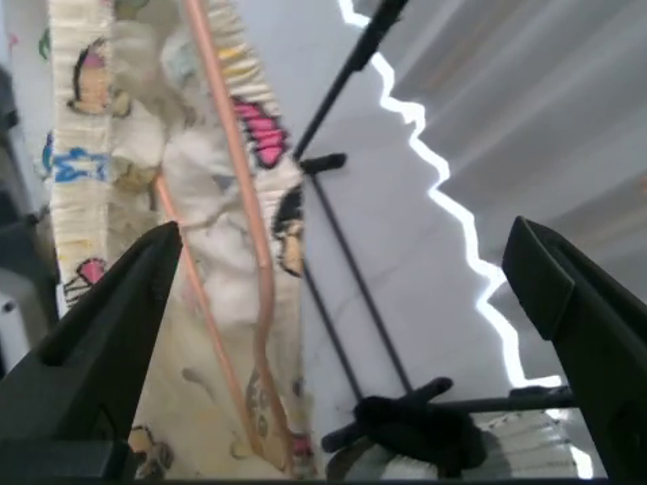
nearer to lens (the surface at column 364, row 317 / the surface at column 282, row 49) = the surface at column 364, row 317
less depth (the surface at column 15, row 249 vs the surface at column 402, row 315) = the surface at column 15, row 249
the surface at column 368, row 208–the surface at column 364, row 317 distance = 0.33 meters
